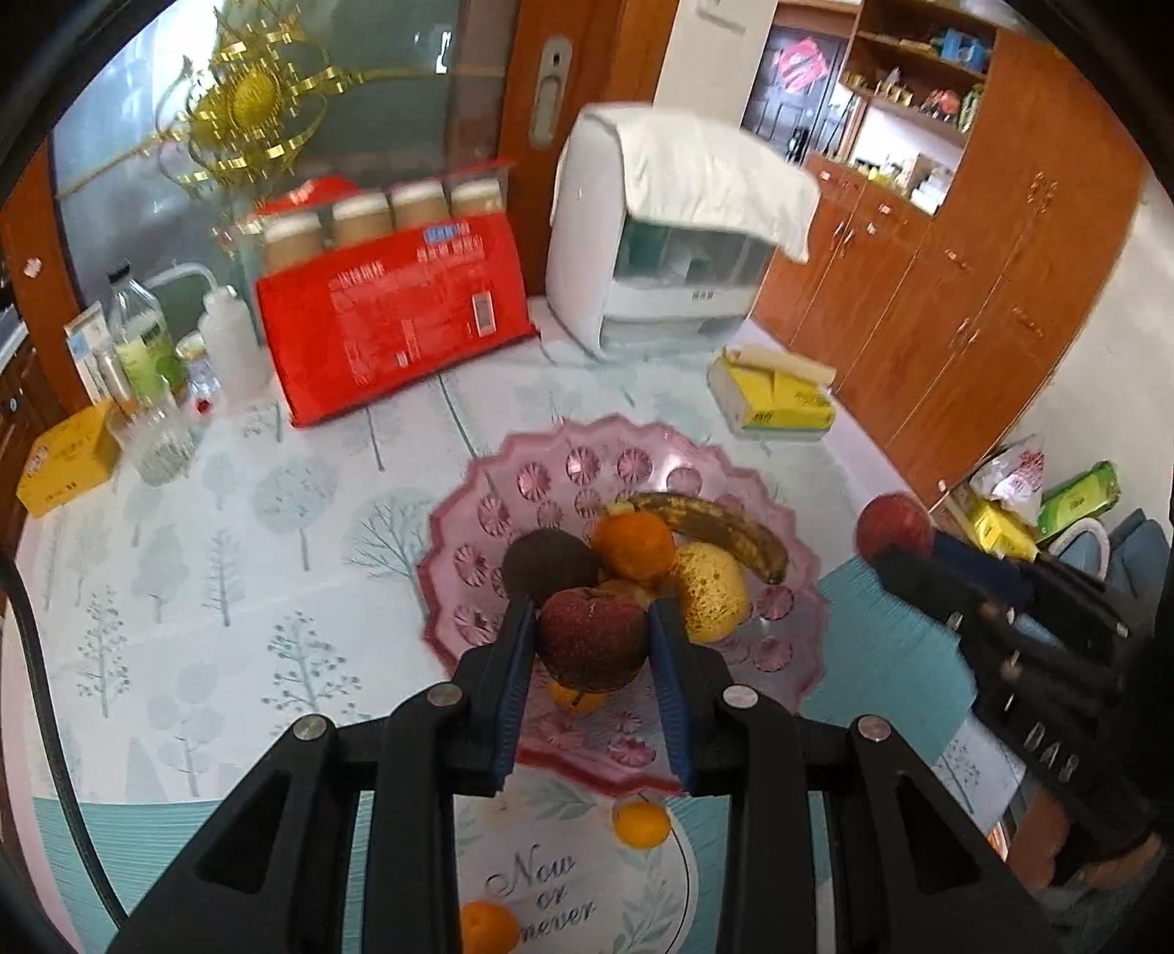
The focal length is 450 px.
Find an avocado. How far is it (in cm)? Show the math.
Position in the image: (547, 562)
Opposite edges: (502, 582), (590, 547)
Size in pixels = √((590 − 502)² + (582 − 547)²) = 95 px
Real size ≈ 6.2 cm
Depth = focal length × real size / size in pixels = 450 × 6.2 / 95 = 29.4 cm
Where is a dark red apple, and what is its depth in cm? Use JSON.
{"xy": [591, 637], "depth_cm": 11.2}
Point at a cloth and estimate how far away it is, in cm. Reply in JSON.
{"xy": [715, 175], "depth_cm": 35.3}
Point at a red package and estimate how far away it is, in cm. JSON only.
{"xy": [397, 323], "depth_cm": 38.3}
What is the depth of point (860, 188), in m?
1.312
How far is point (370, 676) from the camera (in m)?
0.270
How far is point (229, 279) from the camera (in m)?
0.381
